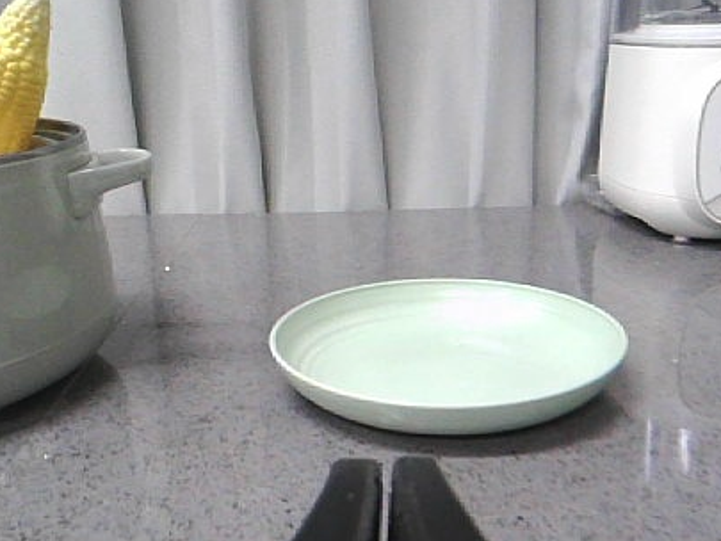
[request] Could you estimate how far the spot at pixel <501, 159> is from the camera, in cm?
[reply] Roughly 91 cm
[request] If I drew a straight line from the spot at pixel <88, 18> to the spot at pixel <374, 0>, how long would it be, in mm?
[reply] Roughly 275 mm
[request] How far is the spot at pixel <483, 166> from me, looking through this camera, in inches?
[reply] Roughly 36 in
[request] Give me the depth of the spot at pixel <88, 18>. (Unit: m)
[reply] Roughly 0.87 m
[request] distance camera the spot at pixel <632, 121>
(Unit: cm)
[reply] Roughly 77 cm
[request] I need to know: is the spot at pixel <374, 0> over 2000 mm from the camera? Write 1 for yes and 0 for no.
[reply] 0
